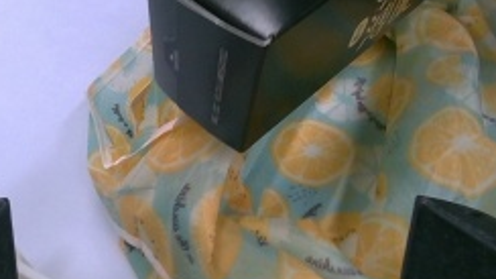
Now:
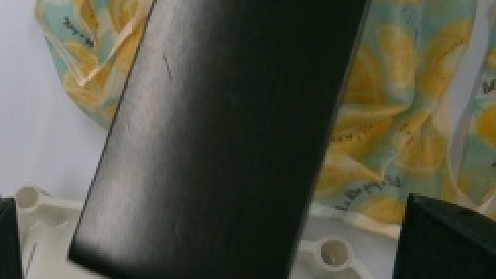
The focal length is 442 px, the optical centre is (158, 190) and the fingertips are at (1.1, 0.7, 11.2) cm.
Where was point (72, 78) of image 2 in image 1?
[99, 158]
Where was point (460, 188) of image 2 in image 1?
out of view
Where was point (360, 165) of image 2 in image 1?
out of view
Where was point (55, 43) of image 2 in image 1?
[97, 122]
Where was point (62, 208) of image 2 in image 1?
out of view
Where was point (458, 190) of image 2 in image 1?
out of view
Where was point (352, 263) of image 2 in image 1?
out of view
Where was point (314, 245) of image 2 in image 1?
out of view
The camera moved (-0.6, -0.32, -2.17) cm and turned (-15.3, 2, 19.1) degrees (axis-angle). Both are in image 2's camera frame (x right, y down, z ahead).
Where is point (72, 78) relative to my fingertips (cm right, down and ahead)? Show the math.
In image 1: (99, 158)
Lens distortion: small
Corrected for the turn = (99, 158) rotated by (15.3, -2, -19.1) degrees = (52, 61)
Shift in x = 52 - 72 = -20 px
Pixels from centre = 52 - 158 = -106 px
Depth = (focal length * move right - pixels from centre * move ahead) / shift = (442 * (-0.6) - (-106) * (-2.17)) / (-20) = (-265.2 - 230.02) / (-20) = -495.22 / (-20) = 24.8 cm
Right of the camera = (x - centre x) * depth / focal length = (72 - 158) * 24.8 / 442 = -4.8 cm
Down from the camera = (y - centre y) * depth / focal length = (78 - 190) * 24.8 / 442 = -6.3 cm
Offset = (right, down, depth) - fingertips = (-4.8, -6.3, 24.8) - (1.1, 0.7, 11.2) = (-5.9, -7.0, 13.6) cm
Would closing now pinch that exact spot? no
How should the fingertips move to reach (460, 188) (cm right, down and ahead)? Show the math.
In image 1: out of view, so can't triangulate
Estimated depth: about 21.9 cm
Right of the camera = (x - centre x) * depth / focal length = (460 - 158) * 21.9 / 442 = 15.0 cm
Down from the camera = (y - centre y) * depth / focal length = (188 - 190) * 21.9 / 442 = -0.1 cm
Offset = (right, down, depth) - fingertips = (15.0, -0.1, 21.9) - (1.1, 0.7, 11.2) = (13.9, -0.8, 10.7) cm
Would closing now pinch that exact spot? no
